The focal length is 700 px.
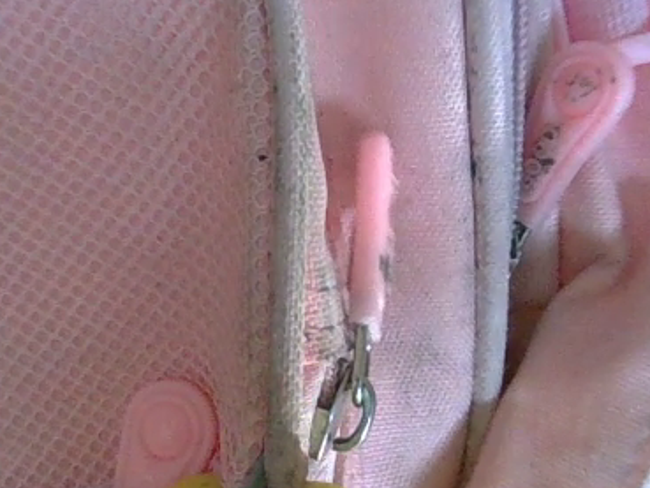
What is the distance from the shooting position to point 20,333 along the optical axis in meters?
0.094

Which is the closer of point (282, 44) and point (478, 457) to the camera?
point (282, 44)

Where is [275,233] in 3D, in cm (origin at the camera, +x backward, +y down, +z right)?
(-8.9, -0.1, -0.6)

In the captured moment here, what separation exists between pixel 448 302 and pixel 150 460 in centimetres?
5.1

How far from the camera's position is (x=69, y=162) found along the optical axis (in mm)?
92

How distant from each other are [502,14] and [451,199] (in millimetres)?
28

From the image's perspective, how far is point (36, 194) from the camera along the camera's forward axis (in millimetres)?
92

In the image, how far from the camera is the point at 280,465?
0.088m

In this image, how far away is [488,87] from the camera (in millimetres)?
108

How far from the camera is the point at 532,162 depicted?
4.57 inches

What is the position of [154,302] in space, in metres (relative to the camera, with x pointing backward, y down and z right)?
(-0.094, 0.008, -0.024)

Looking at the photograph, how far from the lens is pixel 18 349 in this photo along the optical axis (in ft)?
0.310

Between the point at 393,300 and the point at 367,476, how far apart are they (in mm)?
29

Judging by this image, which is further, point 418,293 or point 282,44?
point 418,293

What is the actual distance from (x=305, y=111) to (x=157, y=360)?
0.130ft

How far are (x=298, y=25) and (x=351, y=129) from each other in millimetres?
22

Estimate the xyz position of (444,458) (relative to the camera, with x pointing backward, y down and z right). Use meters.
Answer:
(-0.118, 0.036, 0.020)

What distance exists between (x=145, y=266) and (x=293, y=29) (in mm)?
37

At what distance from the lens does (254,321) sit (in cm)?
9.0

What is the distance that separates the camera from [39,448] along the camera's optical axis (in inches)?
3.79

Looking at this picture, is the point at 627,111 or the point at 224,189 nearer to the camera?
the point at 224,189
